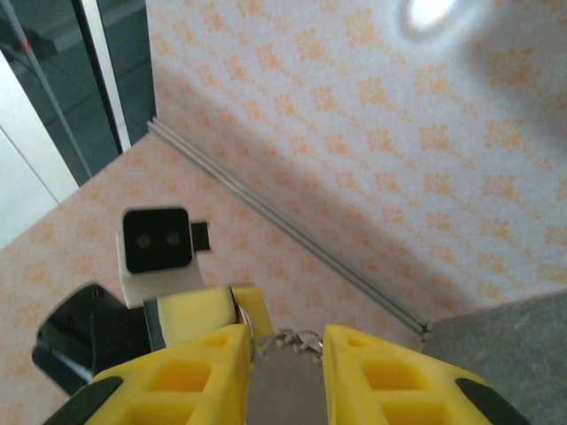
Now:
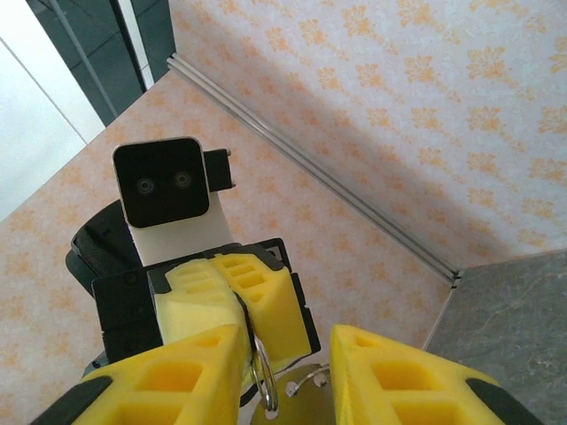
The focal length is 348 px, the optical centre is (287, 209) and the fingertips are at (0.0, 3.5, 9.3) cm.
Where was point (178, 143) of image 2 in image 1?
[172, 212]
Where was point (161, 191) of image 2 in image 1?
[155, 246]
